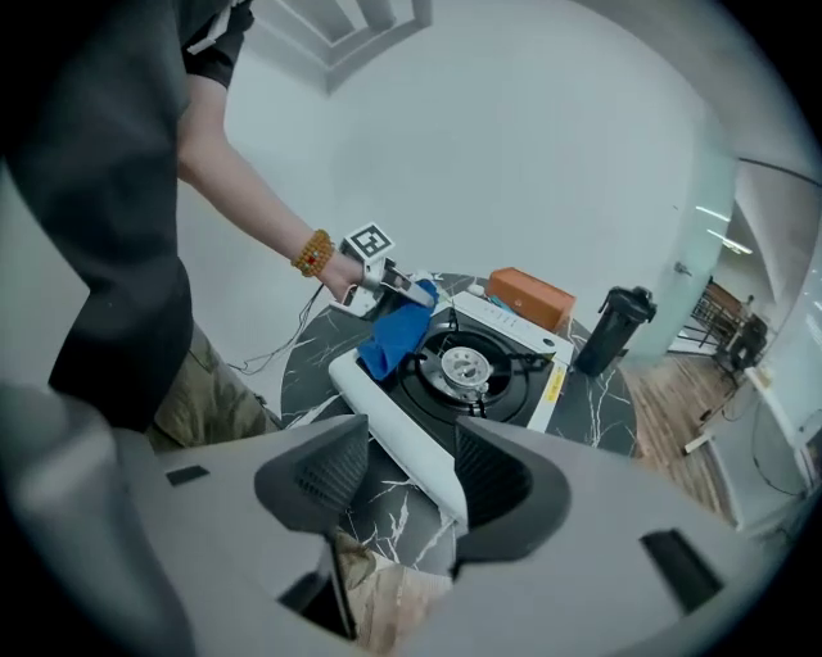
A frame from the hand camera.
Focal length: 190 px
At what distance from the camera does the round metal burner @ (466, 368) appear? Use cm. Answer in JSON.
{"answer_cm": 25.7}
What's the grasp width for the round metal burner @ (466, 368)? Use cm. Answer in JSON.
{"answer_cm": 6.8}
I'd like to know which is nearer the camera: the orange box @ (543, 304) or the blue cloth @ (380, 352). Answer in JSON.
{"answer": "blue cloth"}
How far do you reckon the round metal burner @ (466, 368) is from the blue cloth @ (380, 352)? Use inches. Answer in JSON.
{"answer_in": 4.8}
